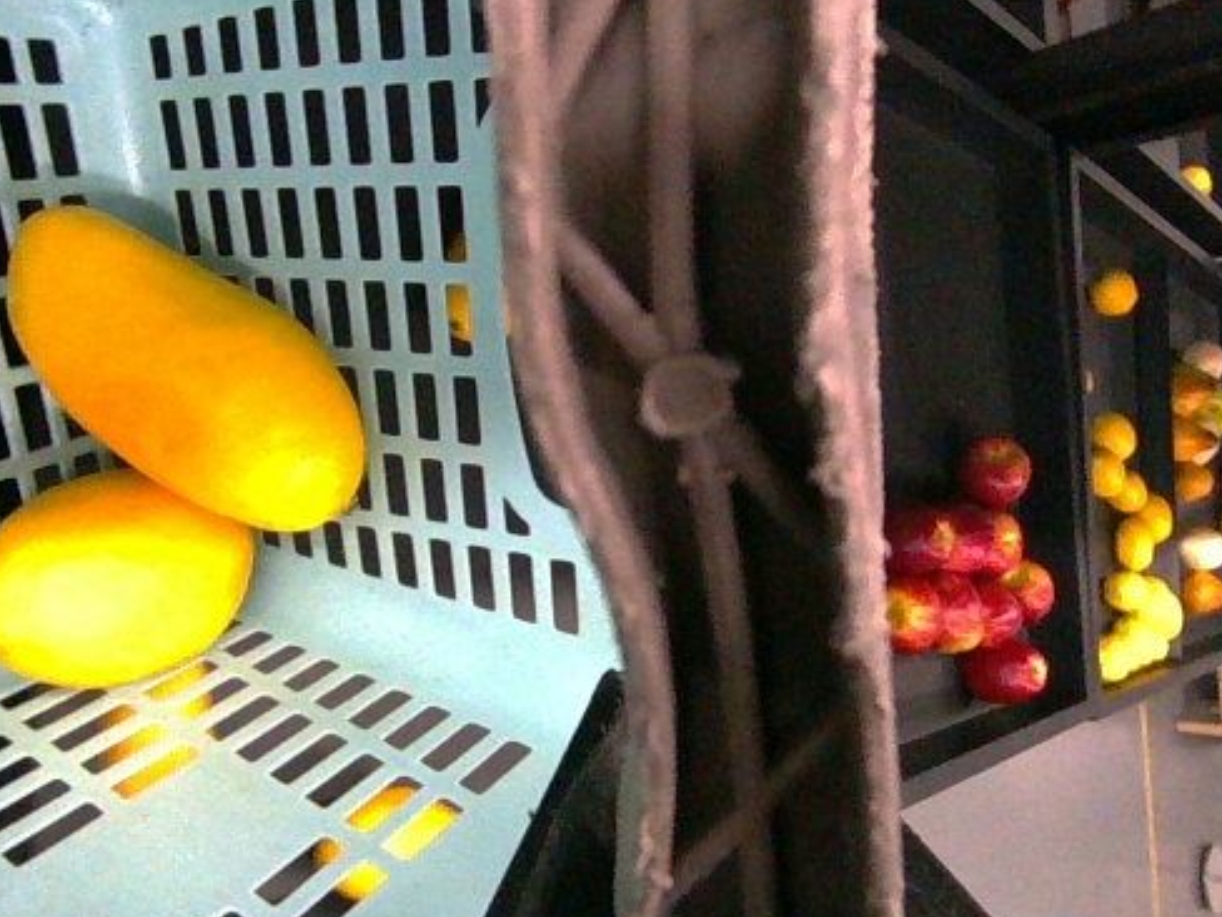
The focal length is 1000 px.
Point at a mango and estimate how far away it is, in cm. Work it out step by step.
Location: (176, 364)
Edges: (10, 280), (360, 474)
Span in the image = √((360 - 10)² + (474 - 280)²) = 400 px
True span ≈ 11.1 cm
Depth = focal length · true span / span in the image = 1000 · 11.1 / 400 = 27.8 cm
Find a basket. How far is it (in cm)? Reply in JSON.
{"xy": [226, 860], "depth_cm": 24.8}
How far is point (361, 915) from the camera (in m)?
0.23
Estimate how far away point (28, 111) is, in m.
0.29
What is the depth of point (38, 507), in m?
0.28
